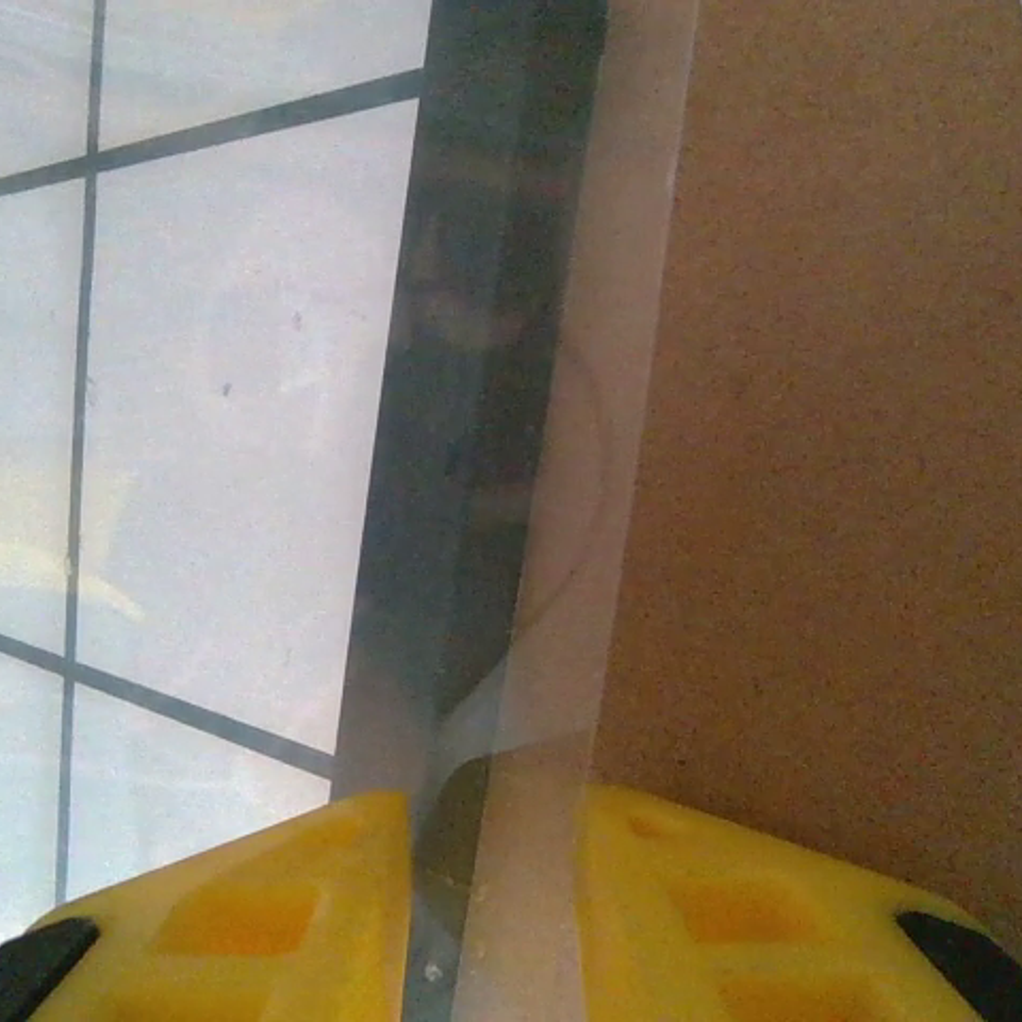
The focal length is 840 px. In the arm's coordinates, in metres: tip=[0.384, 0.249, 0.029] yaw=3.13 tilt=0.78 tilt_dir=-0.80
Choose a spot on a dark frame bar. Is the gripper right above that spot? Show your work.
Dark frame bar: at (471, 322)
Going straight down, the gripper lands at: (546, 803)
Gap right in the picture ≈ -0.009 m
Gap up in the picture ≈ 0.061 m
Picture right, in the arm's axes = (cos(yaw), sin(yaw)) = (cos(3.13), sin(3.13)) = (-1.000, 0.012)
Picture up, in the arm's axes = (-sin(yaw), cos(yaw)) = (-0.012, -1.000)
Move = gap right · picture right + gap up · picture up = -0.009 · (-1.000, 0.012) + 0.061 · (-0.012, -1.000) = (0.008, -0.061) m
Goal = tip + move = (0.384, 0.249) + (0.008, -0.061) = (0.392, 0.188) m
Length of the move = √(0.008² + (-0.061)²) = 0.062 m
Lined up (within 0.02 m)? 0.062 ≥ 0.02, so no
